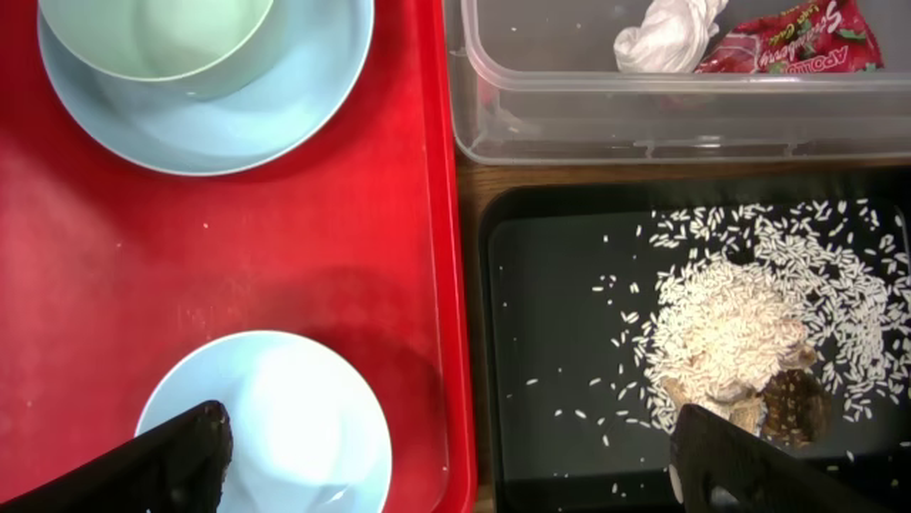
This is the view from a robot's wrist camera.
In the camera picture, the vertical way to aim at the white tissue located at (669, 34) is up.
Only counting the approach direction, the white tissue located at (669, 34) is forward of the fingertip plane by 8 in.
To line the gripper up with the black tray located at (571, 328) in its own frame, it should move 3 in right and 3 in down.
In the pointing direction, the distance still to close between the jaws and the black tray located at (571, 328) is 6 in.
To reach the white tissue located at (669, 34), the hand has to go right.
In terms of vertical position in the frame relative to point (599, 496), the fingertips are further up.
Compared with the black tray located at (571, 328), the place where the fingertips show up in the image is lower.
